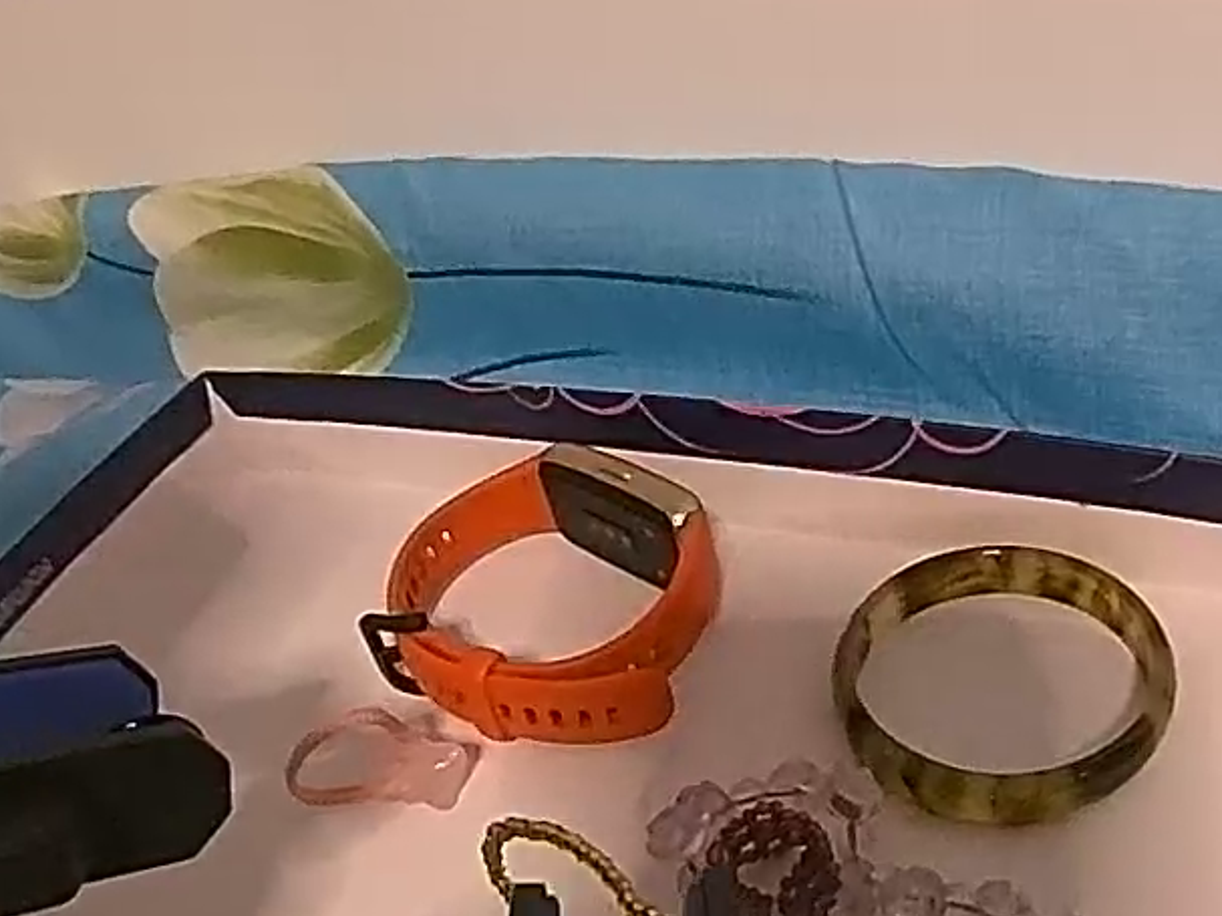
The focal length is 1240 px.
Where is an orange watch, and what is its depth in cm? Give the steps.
Location: (598, 500)
Edges: (481, 731), (629, 463)
Size in pixels = √((629 − 481)² + (731 − 463)²) = 306 px
Actual size ≈ 6.2 cm
Depth = focal length × actual size / size in pixels = 1240 × 6.2 / 306 = 25.1 cm
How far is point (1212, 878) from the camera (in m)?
0.18
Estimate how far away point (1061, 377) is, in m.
0.28
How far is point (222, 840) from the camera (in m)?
0.23
